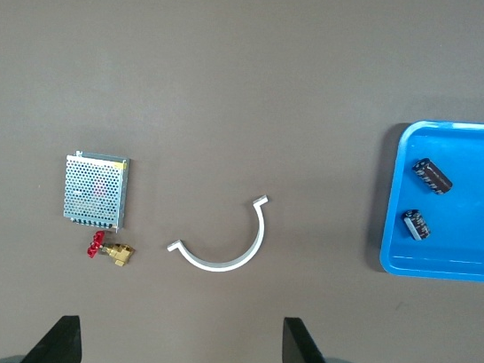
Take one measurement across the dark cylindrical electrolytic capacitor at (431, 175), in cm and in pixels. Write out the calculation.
True size ≈ 6.5 cm
Opposite edges: (419, 162), (446, 191)
Size in the image = √((446 - 419)² + (191 - 162)²) = 40 px
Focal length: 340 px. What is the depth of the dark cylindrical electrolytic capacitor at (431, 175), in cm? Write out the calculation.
Depth = focal length × true size / size in the image = 340 × 6.5 / 40 = 55.2 cm
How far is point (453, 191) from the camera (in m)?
0.59
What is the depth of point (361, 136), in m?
0.58
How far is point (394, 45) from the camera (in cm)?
55.3
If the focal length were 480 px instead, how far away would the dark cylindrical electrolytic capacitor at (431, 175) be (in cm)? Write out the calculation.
Depth = focal length × true size / size in the image = 480 × 6.5 / 40 = 78.0 cm
